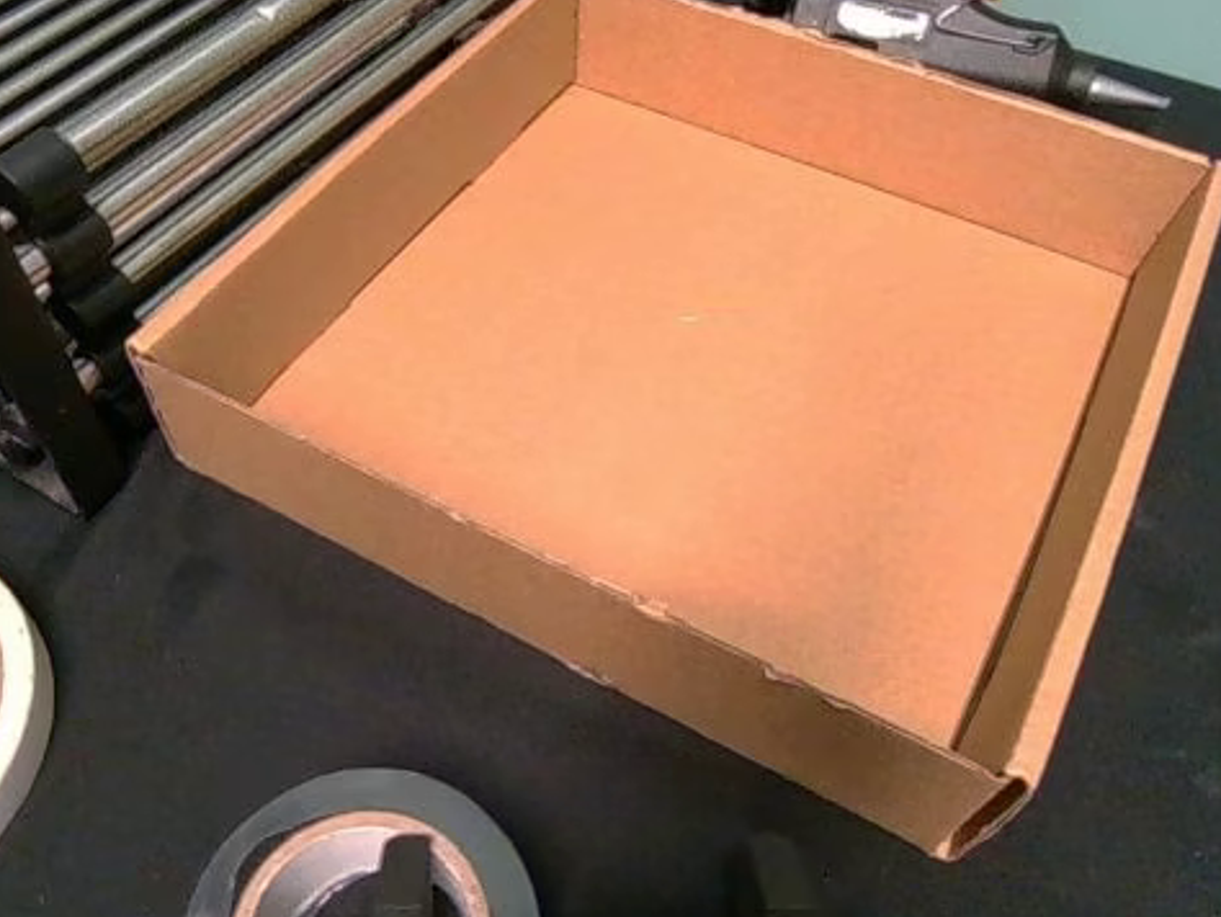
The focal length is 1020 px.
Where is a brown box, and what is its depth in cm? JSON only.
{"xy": [722, 346], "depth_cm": 27.4}
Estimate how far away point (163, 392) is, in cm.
22.7
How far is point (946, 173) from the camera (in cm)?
29.9
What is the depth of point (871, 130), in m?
0.30
